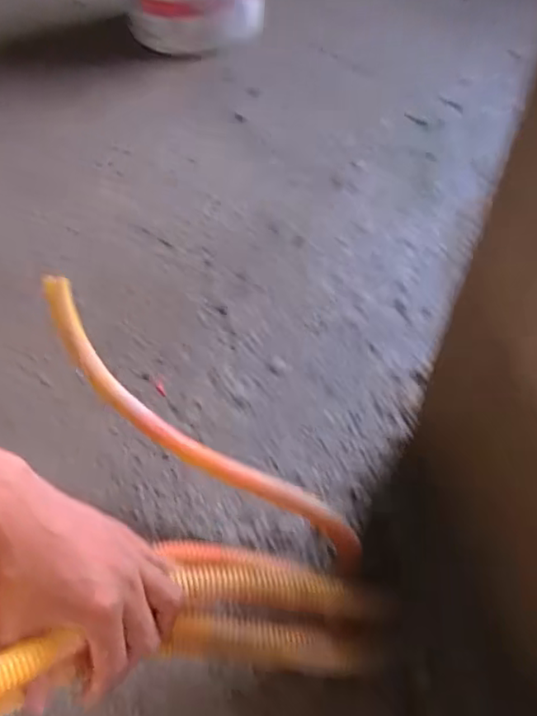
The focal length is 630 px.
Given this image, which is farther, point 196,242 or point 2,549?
point 196,242

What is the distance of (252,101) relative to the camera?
3.314 feet

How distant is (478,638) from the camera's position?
0.497 metres

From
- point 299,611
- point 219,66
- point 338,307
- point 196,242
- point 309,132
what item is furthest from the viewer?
point 219,66

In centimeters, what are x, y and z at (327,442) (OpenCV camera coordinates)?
(5.8, 8.3, 65.0)

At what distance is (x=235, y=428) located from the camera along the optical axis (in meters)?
0.664

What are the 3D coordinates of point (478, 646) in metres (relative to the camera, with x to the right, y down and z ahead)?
(0.150, 0.206, 0.494)

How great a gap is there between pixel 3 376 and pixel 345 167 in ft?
1.791

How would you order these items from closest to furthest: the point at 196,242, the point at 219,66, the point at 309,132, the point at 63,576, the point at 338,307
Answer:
the point at 63,576
the point at 338,307
the point at 196,242
the point at 309,132
the point at 219,66

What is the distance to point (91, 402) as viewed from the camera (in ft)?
2.251

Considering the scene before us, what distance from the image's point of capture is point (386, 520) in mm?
603

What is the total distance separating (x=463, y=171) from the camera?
846mm

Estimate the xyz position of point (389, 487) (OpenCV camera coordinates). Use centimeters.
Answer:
(10.9, 11.7, 60.2)

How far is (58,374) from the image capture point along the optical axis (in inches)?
27.84

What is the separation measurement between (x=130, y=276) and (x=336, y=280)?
26.0 centimetres

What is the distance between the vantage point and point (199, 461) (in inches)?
22.43

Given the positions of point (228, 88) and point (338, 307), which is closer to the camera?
point (338, 307)

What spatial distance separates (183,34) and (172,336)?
67.7 cm

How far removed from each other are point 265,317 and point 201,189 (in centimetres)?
25.1

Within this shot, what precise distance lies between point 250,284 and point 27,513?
0.461 meters

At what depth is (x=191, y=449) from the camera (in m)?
0.573

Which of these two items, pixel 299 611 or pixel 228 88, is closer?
pixel 299 611

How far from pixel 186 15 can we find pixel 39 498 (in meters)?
0.961
